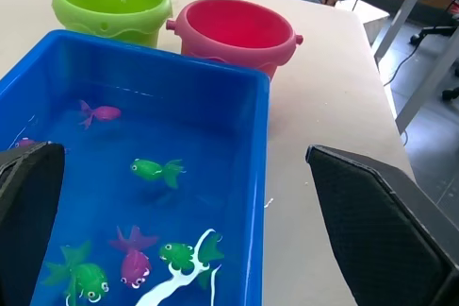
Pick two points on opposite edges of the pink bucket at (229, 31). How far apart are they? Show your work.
Real span ~ 11.2 cm
Endpoints: (177, 17), (295, 50)
Span in pixels = sqrt((295 - 177)**2 + (50 - 17)**2) = 123 px
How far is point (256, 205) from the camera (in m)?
0.210
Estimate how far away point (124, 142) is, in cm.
32.4
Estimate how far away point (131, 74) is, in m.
0.335
